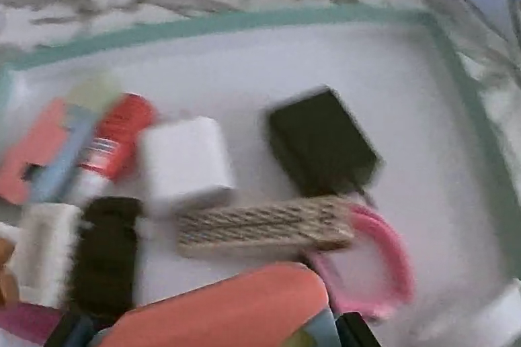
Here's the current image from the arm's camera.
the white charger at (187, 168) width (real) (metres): 0.041
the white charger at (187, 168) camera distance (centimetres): 19.1
